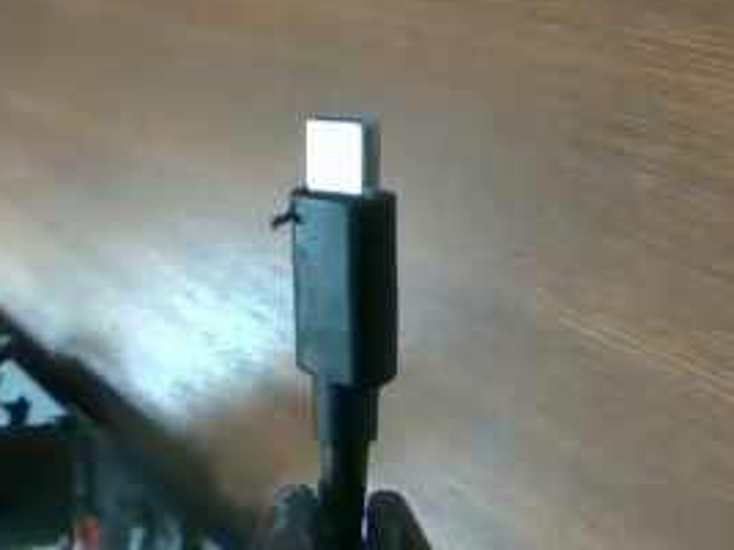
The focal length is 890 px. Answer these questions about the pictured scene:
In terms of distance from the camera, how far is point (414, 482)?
0.364 metres

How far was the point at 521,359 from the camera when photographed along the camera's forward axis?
0.336 meters

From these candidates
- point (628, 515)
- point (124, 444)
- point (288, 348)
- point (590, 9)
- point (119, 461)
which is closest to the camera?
point (628, 515)

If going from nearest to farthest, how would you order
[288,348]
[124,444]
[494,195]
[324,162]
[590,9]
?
[324,162] < [590,9] < [494,195] < [288,348] < [124,444]

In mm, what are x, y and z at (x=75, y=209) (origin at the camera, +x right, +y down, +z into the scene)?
(-181, -41, 548)

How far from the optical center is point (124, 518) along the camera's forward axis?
423 mm

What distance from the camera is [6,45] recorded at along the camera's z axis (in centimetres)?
63.2

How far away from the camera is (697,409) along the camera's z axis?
29.2cm

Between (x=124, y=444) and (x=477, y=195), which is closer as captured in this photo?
(x=477, y=195)

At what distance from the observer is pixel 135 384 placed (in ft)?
1.612

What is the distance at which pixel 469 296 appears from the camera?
0.353 m

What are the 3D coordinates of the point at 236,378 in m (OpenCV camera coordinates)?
(-0.063, 0.050, 0.438)

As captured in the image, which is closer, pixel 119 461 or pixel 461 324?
pixel 461 324

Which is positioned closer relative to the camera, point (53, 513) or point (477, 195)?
point (477, 195)

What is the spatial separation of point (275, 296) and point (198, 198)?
0.267 feet

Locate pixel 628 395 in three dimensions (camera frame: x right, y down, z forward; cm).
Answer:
(8.9, 4.1, 30.8)

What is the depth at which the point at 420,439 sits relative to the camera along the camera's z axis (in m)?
0.364

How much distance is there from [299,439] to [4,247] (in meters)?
0.310

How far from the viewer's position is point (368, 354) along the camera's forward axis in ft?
0.307

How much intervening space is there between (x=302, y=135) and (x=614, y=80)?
0.159 meters

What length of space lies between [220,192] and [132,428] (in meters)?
0.140

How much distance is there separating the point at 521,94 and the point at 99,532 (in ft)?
0.928

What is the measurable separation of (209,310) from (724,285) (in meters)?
0.257
